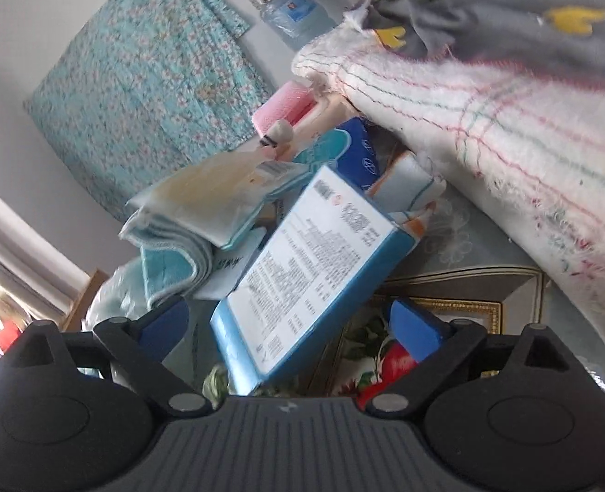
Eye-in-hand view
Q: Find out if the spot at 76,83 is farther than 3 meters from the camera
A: nope
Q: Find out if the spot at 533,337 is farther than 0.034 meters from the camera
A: yep
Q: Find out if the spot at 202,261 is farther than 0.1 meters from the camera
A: yep
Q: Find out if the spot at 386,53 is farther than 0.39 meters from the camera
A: nope
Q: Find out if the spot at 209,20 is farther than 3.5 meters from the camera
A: nope
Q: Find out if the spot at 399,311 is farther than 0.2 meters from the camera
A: nope
